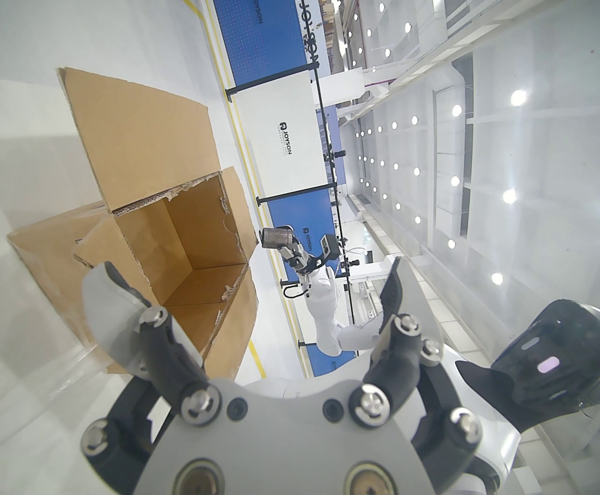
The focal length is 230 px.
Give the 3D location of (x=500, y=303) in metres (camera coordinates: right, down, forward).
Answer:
(4.609, 1.125, 4.579)

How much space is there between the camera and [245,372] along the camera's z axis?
2.262 metres

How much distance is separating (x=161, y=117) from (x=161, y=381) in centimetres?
30.0

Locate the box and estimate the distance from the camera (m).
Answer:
(141, 126), 0.228 m

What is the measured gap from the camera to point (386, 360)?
0.232ft

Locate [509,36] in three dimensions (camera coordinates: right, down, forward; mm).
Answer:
(3881, -3747, 3321)

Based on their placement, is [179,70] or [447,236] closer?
[179,70]

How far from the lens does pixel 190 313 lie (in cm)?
41.7

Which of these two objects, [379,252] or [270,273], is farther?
[379,252]

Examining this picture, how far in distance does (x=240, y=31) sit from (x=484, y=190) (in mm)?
5277

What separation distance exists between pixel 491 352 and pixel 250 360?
5597mm

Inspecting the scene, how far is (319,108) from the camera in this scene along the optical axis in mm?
2841

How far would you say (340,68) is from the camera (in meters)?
6.294

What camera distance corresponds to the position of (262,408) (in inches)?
2.25

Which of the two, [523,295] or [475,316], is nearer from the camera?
[523,295]

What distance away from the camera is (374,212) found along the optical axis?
795.0 cm

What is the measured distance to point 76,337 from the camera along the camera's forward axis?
297 millimetres

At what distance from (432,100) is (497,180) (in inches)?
104.80
